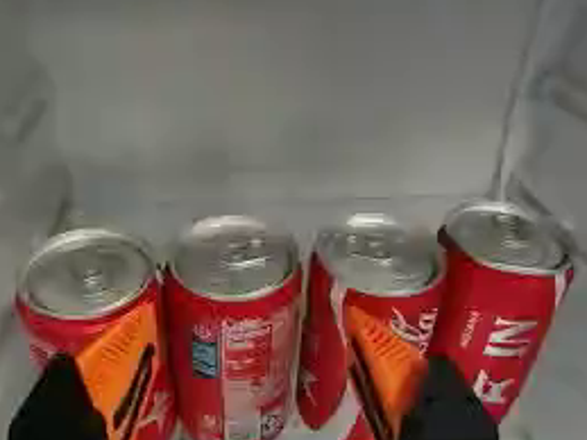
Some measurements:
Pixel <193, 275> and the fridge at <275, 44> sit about 245 mm from each other.
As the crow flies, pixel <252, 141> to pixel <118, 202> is 124 mm.
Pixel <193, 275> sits 211 mm from the camera.
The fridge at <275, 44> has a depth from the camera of 402 mm.
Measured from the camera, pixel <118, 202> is 448 mm away.
